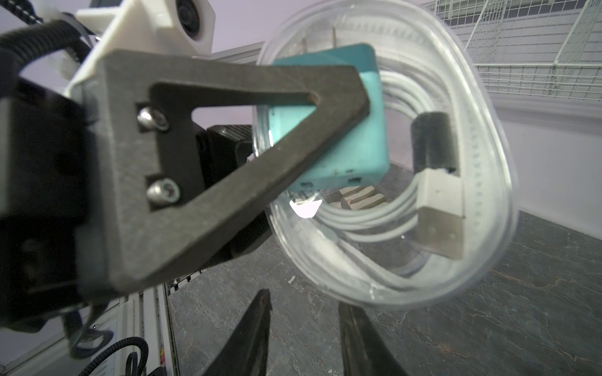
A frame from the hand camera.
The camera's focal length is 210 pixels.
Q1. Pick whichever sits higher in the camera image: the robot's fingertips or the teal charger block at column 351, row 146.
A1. the teal charger block at column 351, row 146

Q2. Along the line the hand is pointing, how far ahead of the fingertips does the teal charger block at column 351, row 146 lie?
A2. 1.1 centimetres

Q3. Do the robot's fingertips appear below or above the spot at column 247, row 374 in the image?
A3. above

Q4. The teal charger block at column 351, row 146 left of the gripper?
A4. no

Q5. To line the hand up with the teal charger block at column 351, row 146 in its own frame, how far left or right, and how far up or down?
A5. 1.7 centimetres to the right, 6.5 centimetres up

